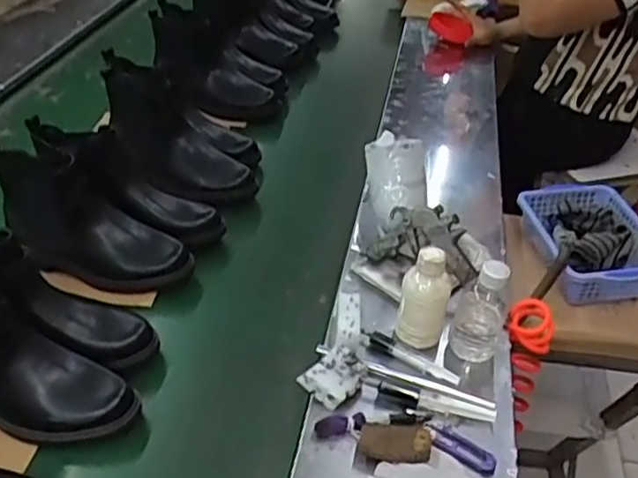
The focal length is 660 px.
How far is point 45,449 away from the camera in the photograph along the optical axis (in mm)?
743

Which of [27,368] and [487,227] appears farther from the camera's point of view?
[487,227]

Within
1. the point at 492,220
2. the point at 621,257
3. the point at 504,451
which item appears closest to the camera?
the point at 504,451

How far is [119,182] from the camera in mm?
945

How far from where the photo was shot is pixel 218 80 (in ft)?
4.43

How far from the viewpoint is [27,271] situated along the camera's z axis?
30.59 inches

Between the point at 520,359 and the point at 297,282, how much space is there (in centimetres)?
32.8

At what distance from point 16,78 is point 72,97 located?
0.11 m

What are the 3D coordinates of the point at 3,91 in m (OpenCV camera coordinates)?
(-0.647, -0.303, 1.376)

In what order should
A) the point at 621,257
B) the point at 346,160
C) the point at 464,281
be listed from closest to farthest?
1. the point at 464,281
2. the point at 621,257
3. the point at 346,160

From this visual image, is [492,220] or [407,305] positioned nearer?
[407,305]

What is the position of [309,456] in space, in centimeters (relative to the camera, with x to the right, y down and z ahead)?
(-1.0, 22.7, 69.2)

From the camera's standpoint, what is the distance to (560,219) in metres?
1.02

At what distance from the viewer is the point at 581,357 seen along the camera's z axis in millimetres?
951

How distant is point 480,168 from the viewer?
1.24m

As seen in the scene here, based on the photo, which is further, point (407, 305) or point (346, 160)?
point (346, 160)

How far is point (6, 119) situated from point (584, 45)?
1.18 metres

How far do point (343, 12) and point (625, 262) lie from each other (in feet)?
4.88

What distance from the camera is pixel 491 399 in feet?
2.53

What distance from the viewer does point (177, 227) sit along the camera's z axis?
0.97 metres

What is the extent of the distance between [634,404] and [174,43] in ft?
3.61

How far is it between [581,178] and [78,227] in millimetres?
1160

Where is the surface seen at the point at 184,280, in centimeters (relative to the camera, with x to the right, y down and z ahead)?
(-19.1, 5.8, 94.7)
